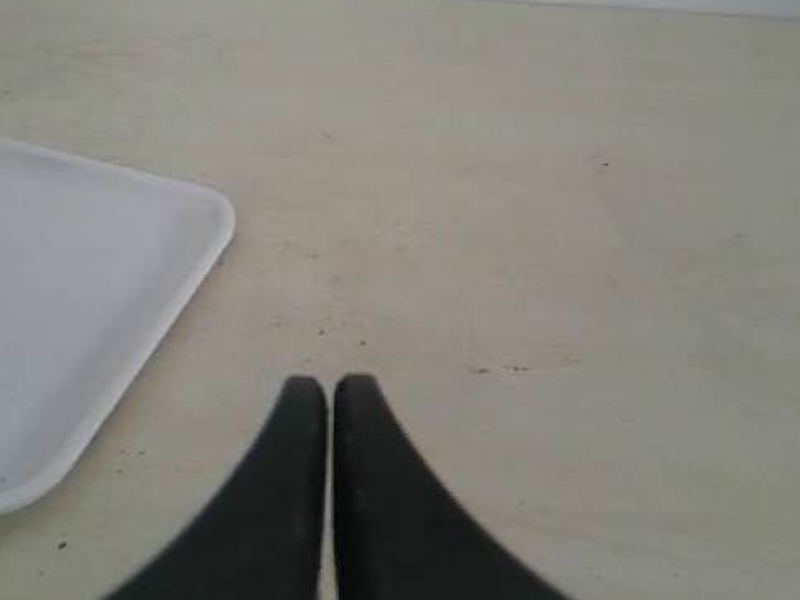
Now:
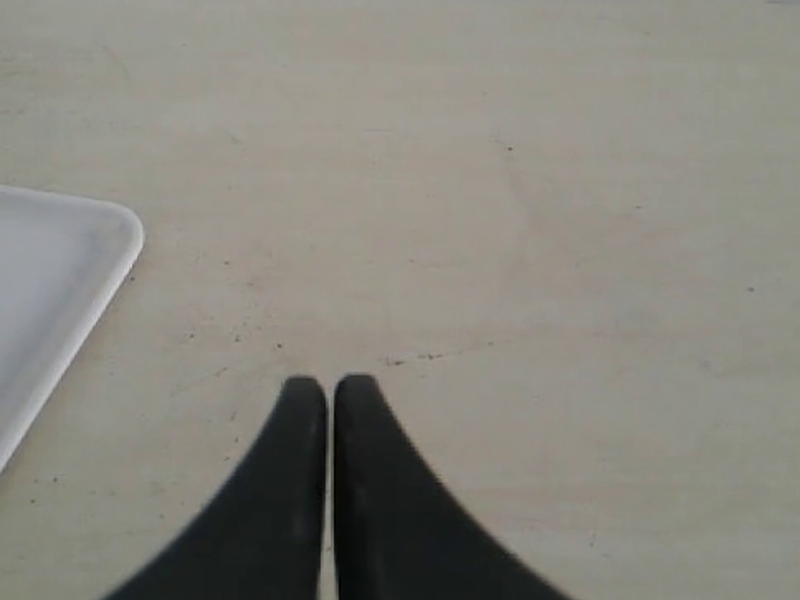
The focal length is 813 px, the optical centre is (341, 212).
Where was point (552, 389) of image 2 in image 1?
[641, 414]
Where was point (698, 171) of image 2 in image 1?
out of view
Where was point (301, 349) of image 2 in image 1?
[384, 348]
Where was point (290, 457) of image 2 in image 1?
on the gripper
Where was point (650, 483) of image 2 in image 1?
[741, 520]
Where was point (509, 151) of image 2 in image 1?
[605, 166]
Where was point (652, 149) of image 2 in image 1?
[755, 176]
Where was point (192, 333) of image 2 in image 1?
[278, 322]
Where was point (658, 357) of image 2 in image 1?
[755, 392]
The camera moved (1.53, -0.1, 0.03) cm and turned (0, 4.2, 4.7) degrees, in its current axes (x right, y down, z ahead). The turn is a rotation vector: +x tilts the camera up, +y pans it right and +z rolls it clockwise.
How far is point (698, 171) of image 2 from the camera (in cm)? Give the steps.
In image 1: out of view, so can't triangulate
Estimated depth ≈ 46.4 cm
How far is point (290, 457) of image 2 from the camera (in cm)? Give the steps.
In image 1: it moves with the camera, so can't triangulate
Estimated depth ≈ 9.0 cm
